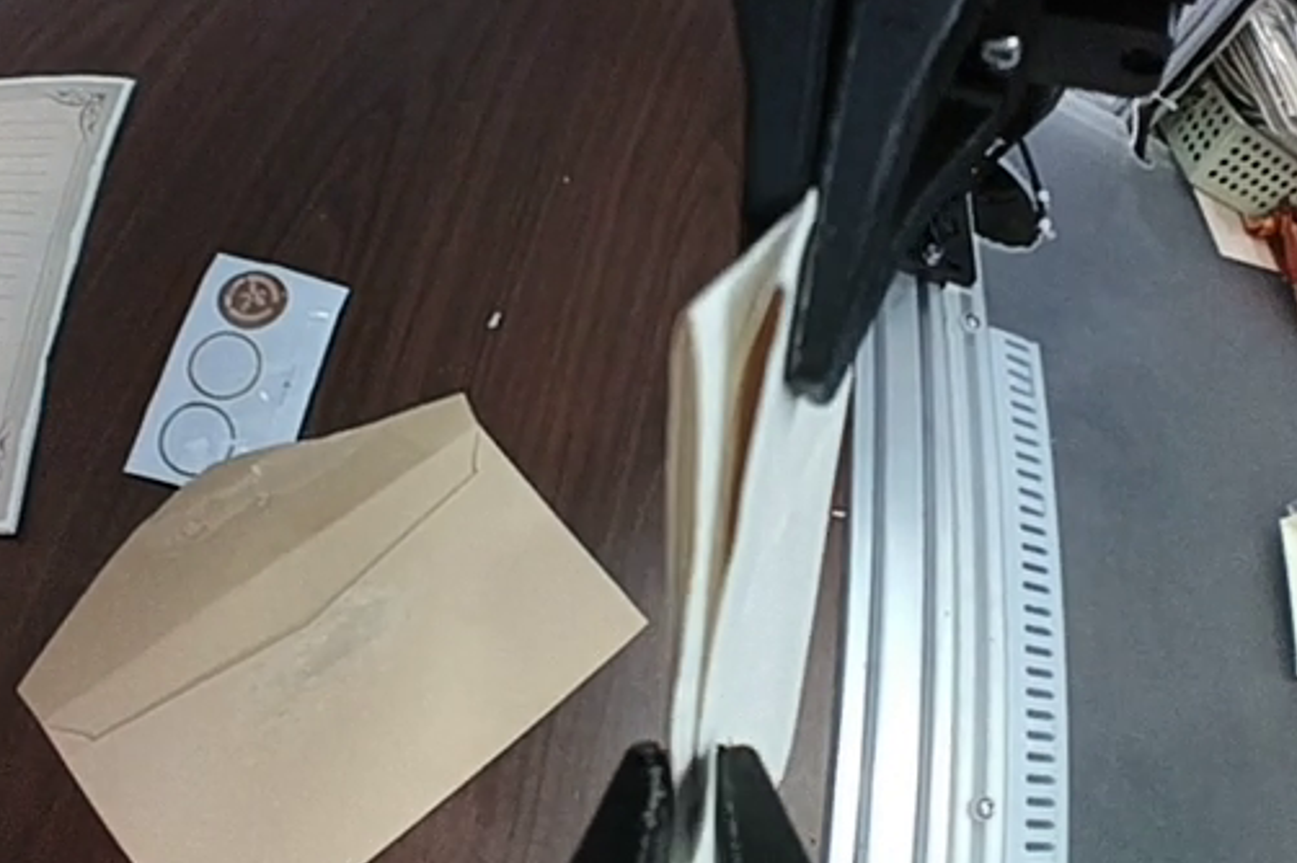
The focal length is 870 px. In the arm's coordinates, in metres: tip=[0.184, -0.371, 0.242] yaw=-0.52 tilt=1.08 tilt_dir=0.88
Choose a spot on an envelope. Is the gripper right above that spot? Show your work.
Envelope: pixel (332, 629)
Going straight down, the gripper lands at: (496, 838)
Offset right in the image: about -0.069 m
Offset up in the image: about 0.071 m
Image right, in the arm's axes = (cos(yaw), sin(yaw)) = (cos(-0.52), sin(-0.52)) = (0.868, -0.497)
Image up, in the arm's axes = (-sin(yaw), cos(yaw)) = (0.497, 0.868)
Move = offset right * image right + offset up * image up = -0.069 * (0.868, -0.497) + 0.071 * (0.497, 0.868) = (-0.025, 0.096) m
Target = tip + move = (0.184, -0.371) + (-0.025, 0.096) = (0.159, -0.275) m
Distance to move = sqrt((-0.025)^2 + 0.096^2) = 0.099 m
Lined up (within 0.02 m)? 0.099 >= 0.02, so no
